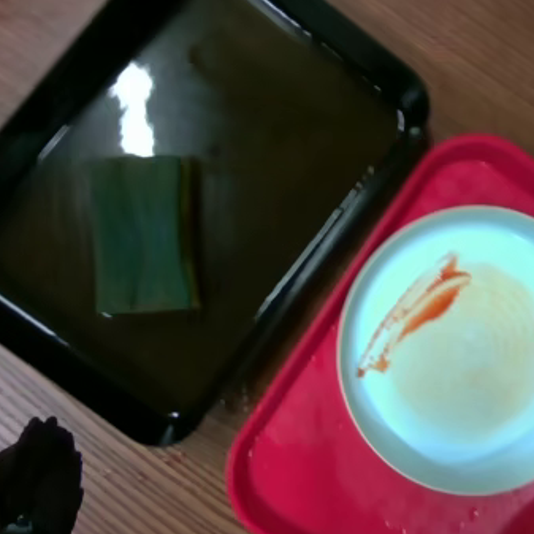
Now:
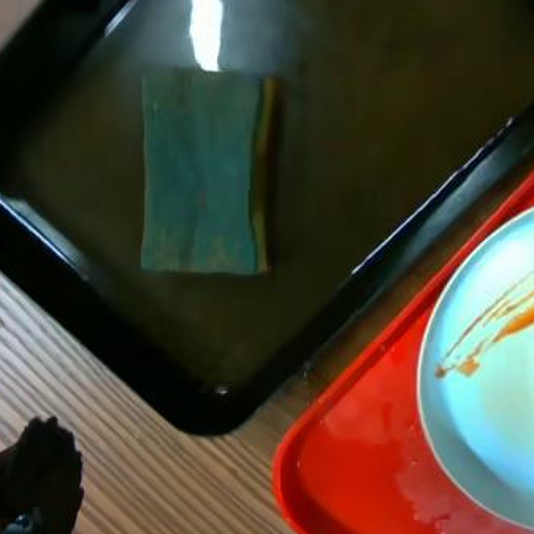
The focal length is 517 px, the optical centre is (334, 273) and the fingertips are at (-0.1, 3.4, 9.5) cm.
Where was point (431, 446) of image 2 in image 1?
[364, 437]
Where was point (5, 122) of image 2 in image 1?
out of view
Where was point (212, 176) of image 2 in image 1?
[148, 236]
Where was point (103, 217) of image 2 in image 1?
[59, 284]
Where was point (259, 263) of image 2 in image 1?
[192, 300]
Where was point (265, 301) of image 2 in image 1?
[200, 332]
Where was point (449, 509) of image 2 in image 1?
[385, 494]
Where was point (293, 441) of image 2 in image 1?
[240, 452]
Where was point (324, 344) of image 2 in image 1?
[253, 357]
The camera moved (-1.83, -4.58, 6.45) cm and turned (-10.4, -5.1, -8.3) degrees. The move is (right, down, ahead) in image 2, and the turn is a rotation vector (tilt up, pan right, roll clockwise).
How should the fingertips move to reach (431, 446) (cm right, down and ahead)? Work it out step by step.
Same point in image 1: (364, 437)
Lens distortion: small
Corrected for the turn = (364, 437) rotated by (10.4, 5.1, 8.3) degrees = (392, 345)
Parallax in y = 345 - 446 = -101 px
Pixels from centre = 345 - 273 = 72 px
Depth = (focal length × move down - pixels from centre × move ahead) / parallax = (517 × (-4.58) - 72 × 6.45) / (-101) = (-2367.86 - 464.4) / (-101) = -2832.26 / (-101) = 28.0 cm
Right of the camera = (x - centre x) × depth / focal length = (431 - 334) × 28.0 / 517 = 5.3 cm
Down from the camera = (y - centre y) × depth / focal length = (446 - 273) × 28.0 / 517 = 9.4 cm
From the fingertips = (right, down, depth) - fingertips = (5.3, 9.4, 28.0) - (-0.1, 3.4, 9.5) = (5.4, 6.0, 18.5) cm
Between the fingers? no
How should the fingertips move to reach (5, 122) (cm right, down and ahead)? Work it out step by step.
Same point in image 1: out of view, so can't triangulate
Depth ≈ 24.0 cm
Right of the camera ≈ -15.5 cm
Down from the camera ≈ -7.1 cm
From the fingertips = (right, down, depth) - fingertips = (-15.5, -7.1, 24.0) - (-0.1, 3.4, 9.5) = (-15.4, -10.5, 14.5) cm
Between the fingers? no
